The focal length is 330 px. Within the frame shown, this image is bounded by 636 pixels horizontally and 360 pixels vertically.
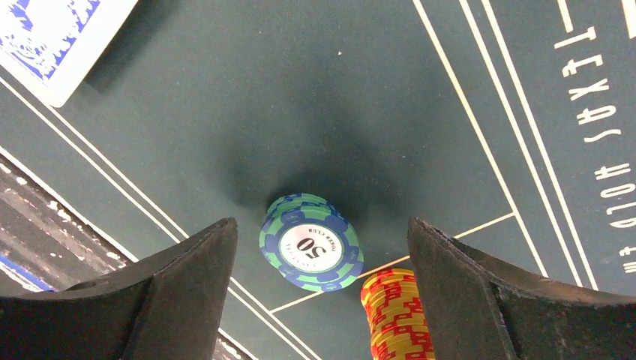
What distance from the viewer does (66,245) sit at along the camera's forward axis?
18.5 centimetres

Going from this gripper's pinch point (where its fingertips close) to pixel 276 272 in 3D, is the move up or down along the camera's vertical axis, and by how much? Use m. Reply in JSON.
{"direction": "down", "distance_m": 0.024}

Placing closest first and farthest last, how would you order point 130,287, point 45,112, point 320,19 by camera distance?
point 130,287, point 320,19, point 45,112

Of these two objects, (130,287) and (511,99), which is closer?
(130,287)

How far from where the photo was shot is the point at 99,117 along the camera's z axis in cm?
14.3

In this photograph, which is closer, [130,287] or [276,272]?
[130,287]

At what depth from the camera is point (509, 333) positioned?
0.216 feet

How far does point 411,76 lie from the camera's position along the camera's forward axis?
12.4cm

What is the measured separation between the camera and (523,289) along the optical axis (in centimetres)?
7.0

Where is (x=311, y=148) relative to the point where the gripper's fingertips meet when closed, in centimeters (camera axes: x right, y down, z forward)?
(-0.4, -4.2, -0.5)

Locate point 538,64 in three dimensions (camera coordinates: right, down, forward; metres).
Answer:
(0.079, -0.044, 0.118)

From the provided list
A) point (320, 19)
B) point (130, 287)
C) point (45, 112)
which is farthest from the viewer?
point (45, 112)

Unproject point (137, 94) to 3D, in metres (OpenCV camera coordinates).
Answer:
(-0.079, -0.038, 0.136)

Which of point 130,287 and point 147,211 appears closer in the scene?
point 130,287

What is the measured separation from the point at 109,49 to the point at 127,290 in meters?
0.106

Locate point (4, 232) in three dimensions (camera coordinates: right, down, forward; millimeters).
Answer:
(-181, 27, 183)

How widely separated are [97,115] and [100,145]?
0.050ft

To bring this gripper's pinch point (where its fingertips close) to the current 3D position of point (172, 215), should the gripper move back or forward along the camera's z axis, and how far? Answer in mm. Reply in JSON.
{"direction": "forward", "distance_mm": 20}

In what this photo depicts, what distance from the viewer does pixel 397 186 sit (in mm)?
149

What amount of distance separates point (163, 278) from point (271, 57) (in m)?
0.087

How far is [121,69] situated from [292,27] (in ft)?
0.238

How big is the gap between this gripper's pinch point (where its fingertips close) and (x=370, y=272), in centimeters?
4.6

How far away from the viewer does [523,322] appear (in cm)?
6.1

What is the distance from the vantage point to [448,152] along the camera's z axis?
0.138 metres

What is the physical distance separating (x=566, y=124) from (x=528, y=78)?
0.027m

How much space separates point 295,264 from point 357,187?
1.75 inches

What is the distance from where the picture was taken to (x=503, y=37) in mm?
114
